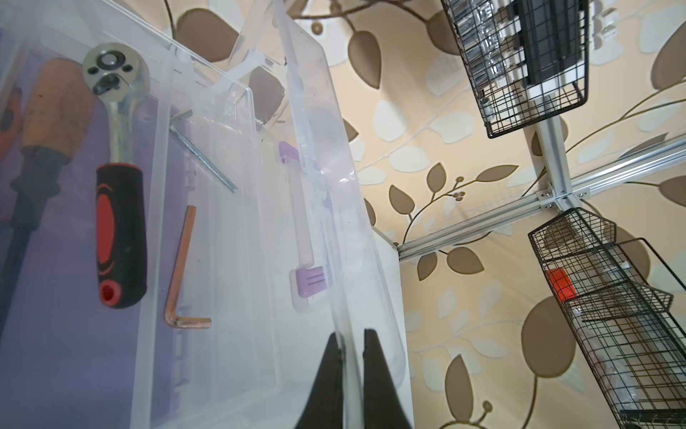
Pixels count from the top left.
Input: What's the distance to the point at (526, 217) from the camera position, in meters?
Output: 0.583 m
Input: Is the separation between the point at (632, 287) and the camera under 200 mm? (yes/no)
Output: No
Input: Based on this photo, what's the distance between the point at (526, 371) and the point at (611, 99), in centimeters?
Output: 48.0 cm
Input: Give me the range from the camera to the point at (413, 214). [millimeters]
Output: 640 mm
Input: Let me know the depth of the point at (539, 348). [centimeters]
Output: 45.7 cm
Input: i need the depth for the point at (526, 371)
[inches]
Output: 17.8 in
